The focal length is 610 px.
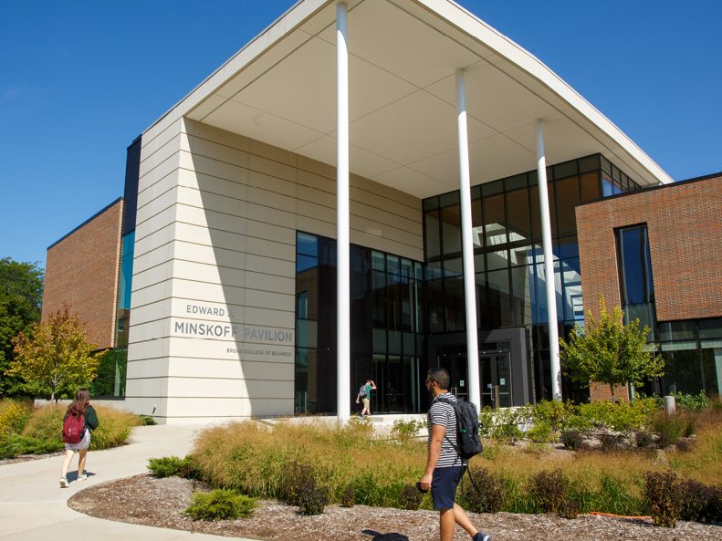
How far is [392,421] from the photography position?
18.0 metres

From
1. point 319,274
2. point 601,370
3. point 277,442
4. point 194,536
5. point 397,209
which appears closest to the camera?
point 194,536

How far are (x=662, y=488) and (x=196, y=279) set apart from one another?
58.7ft

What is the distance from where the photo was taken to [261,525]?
744 cm

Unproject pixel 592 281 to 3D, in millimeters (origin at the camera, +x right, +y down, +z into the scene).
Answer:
(8596, 404, 22580)

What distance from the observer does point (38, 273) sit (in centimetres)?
6217

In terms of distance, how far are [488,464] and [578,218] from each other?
1592 cm

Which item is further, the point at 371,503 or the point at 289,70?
the point at 289,70

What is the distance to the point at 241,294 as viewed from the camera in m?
23.0

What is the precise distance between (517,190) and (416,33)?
12.2 m

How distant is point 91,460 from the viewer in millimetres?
12481

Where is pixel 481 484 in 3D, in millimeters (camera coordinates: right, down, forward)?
(1535, 2733, 7764)

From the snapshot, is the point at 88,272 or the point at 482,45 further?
the point at 88,272

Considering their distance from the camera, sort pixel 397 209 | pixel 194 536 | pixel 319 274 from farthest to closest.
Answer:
pixel 397 209
pixel 319 274
pixel 194 536

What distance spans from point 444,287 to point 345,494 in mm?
22930

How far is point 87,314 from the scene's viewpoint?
100 ft

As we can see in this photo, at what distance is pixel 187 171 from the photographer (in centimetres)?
2245

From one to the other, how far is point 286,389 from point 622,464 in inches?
629

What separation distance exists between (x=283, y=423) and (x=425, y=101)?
13783mm

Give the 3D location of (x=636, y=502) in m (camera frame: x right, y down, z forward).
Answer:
(3.44, 2.90, 7.60)

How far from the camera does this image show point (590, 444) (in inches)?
554

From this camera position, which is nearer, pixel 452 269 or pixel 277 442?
pixel 277 442

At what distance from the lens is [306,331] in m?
24.9
